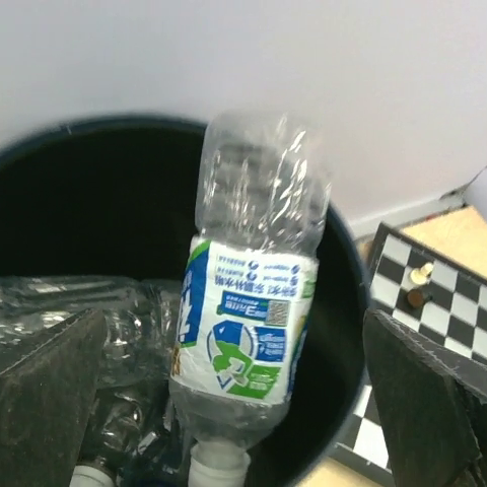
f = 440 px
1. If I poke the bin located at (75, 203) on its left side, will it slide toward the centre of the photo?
yes
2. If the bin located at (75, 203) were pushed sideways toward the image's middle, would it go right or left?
right
